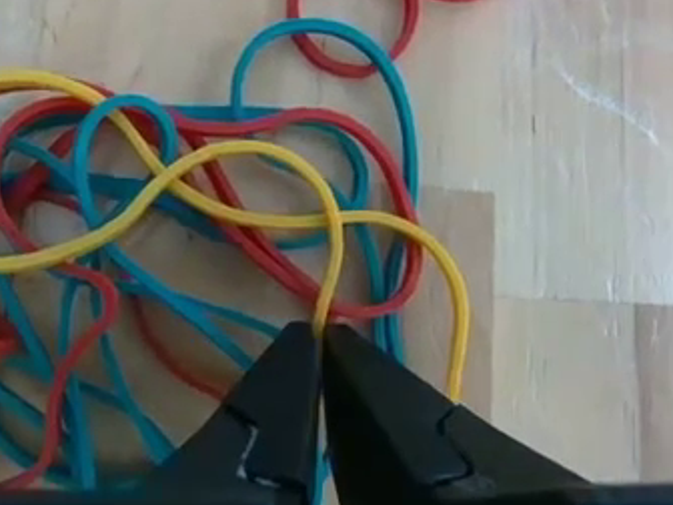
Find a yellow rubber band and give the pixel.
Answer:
(325,303)

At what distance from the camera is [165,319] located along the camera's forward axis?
0.111 metres

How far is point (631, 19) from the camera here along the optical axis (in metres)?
0.142

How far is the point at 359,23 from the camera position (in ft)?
0.414

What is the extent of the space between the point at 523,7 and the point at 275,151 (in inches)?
2.48

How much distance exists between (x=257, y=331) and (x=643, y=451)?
80 mm

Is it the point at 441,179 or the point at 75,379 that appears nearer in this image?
the point at 75,379

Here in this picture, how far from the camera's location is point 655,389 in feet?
0.445

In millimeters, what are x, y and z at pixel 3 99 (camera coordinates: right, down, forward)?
(-57, -26, 106)

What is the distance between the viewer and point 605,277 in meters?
0.135

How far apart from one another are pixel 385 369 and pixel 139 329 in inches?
1.81

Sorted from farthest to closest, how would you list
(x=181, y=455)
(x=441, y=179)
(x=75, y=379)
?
1. (x=441, y=179)
2. (x=75, y=379)
3. (x=181, y=455)

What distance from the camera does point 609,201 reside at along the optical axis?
137mm

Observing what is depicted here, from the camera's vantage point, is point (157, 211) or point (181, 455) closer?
point (181, 455)

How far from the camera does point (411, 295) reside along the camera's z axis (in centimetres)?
12.4

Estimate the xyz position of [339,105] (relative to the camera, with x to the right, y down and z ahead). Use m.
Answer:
(0.000, -0.028, 0.124)

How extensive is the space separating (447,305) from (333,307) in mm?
23

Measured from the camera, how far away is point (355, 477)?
87mm
